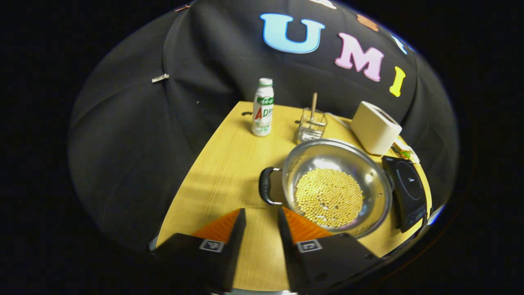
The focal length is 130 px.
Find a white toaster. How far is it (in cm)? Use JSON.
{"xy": [374, 126], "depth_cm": 37.4}
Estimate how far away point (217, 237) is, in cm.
7.7
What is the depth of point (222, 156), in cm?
33.6
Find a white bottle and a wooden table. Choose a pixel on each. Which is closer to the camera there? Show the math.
White bottle: pixel (263, 107), depth ~ 34.8 cm
Wooden table: pixel (220, 172), depth ~ 29.5 cm
Depths: 29.5 < 34.8
Closer to the camera: wooden table
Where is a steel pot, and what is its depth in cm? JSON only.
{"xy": [370, 172], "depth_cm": 26.8}
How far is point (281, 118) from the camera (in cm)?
54.7
